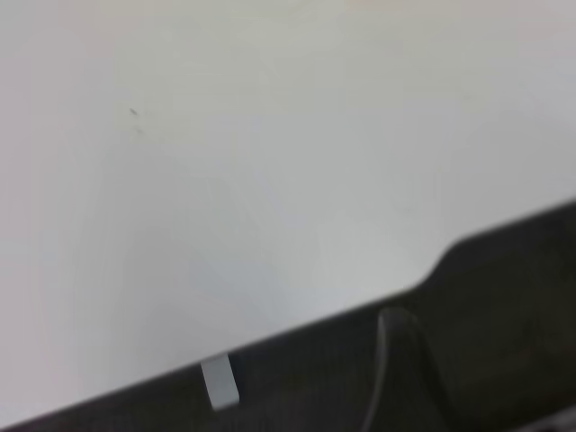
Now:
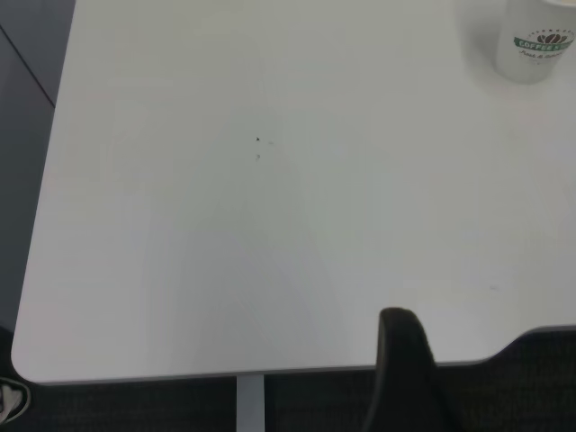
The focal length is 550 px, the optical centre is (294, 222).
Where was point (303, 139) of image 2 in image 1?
[178, 98]
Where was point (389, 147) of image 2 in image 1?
[270, 86]
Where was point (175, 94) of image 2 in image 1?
[21, 81]
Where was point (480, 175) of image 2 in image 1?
[368, 94]
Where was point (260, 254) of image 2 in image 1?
[166, 236]
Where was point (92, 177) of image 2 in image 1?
out of view
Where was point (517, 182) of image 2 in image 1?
[406, 92]
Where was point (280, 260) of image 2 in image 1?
[189, 237]
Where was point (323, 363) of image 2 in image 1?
[260, 329]
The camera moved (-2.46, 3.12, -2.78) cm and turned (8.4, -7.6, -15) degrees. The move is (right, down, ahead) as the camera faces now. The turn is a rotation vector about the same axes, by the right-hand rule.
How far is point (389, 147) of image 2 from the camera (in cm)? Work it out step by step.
Same point in image 1: (270, 86)
Lens distortion: small
With the camera's turn undone = (270, 86) rotated by (-8.4, 7.6, 15) degrees = (367, 176)
Shift in y = 176 − 147 = 29 px
Pixels from centre = 176 − 222 = -46 px
Depth = (focal length × move down − pixels from centre × move ahead) / shift = (550 × 3.12 − (-46) × (-2.78)) / 29 = (1716 − 127.88) / 29 = 1588.12 / 29 = 54.8 cm
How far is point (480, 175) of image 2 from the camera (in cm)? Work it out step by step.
Same point in image 1: (368, 94)
Lens distortion: small
With the camera's turn undone = (368, 94) rotated by (-8.4, 7.6, 15) degrees = (462, 207)
Shift in y = 207 − 175 = 32 px
Pixels from centre = 207 − 222 = -15 px
Depth = (focal length × move down − pixels from centre × move ahead) / shift = (550 × 3.12 − (-15) × (-2.78)) / 32 = (1716 − 41.7) / 32 = 1674.3 / 32 = 52.3 cm
